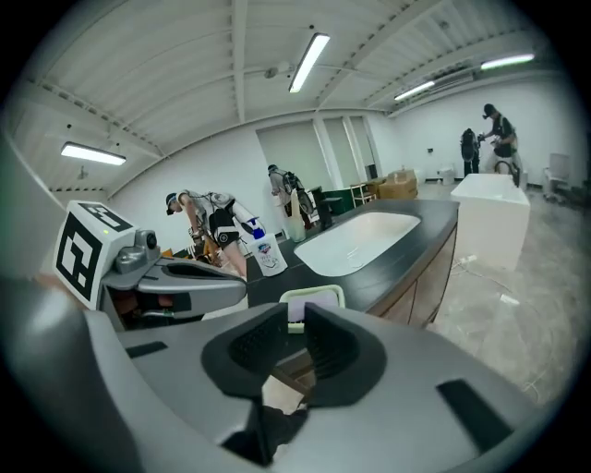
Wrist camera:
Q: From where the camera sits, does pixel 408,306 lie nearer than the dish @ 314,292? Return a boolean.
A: False
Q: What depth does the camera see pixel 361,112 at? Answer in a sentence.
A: In this image, the depth of pixel 361,112 is roughly 3.14 m.
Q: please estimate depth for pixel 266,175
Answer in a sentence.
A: From the viewpoint of this photo, pixel 266,175 is 2.84 m away.
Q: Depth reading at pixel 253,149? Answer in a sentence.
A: Pixel 253,149 sits 2.66 m from the camera.
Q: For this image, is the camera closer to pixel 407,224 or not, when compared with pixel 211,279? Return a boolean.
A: False
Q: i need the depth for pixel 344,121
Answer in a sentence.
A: In camera coordinates, pixel 344,121 has a depth of 3.14 m.
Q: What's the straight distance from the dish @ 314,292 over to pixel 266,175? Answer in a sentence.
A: The direct distance between the dish @ 314,292 and pixel 266,175 works out to 3.01 m.
